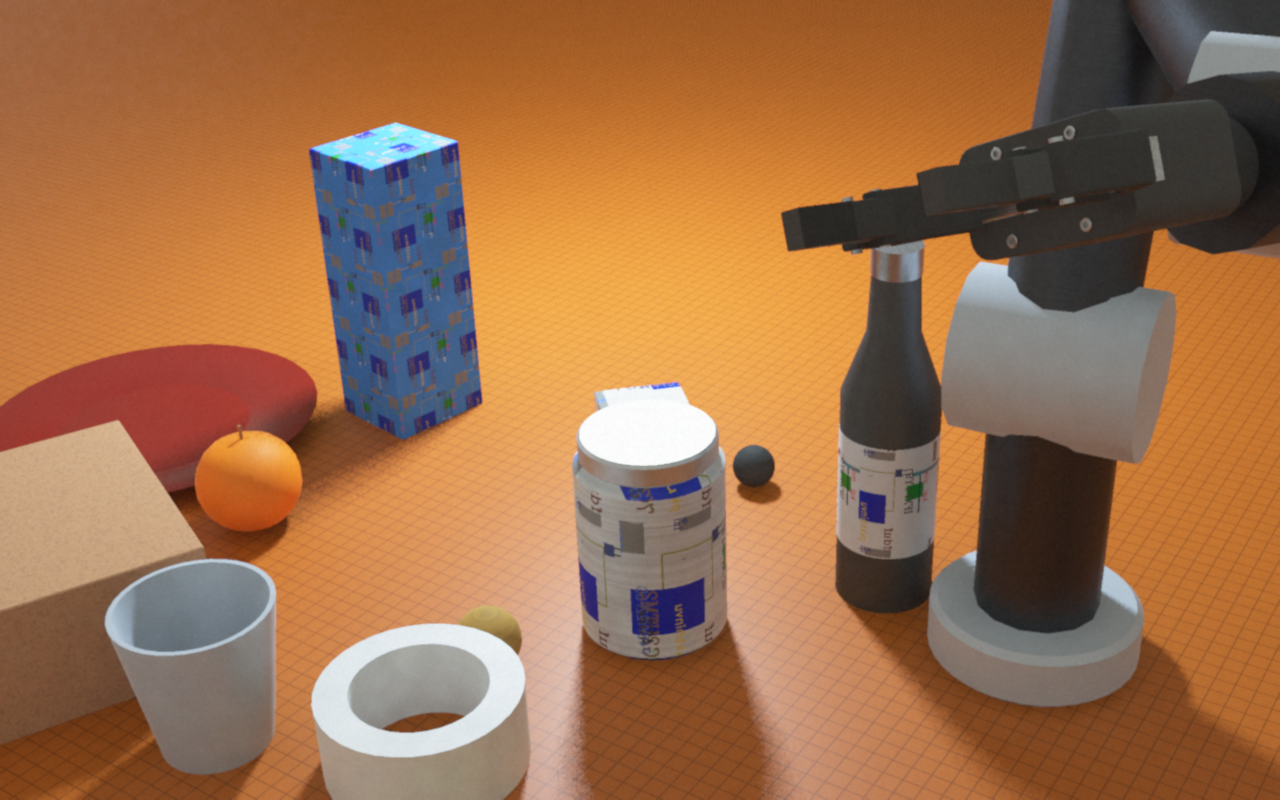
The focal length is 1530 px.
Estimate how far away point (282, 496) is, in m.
1.030
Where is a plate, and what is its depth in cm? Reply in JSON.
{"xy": [167, 402], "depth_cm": 122.4}
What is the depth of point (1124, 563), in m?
0.980
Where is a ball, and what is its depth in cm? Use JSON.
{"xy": [753, 466], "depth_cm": 106.3}
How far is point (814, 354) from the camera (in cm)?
126.8
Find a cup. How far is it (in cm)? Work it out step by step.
Position in the image: (210, 684)
Edge pixels: (190, 562), (190, 772)
Span in pixels = 772 − 562 = 210 px
Actual span ≈ 11.4 cm
Depth = focal length × actual span / span in pixels = 1530 × 11.4 / 210 = 83.1 cm
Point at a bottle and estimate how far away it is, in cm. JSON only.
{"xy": [889, 446], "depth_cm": 88.8}
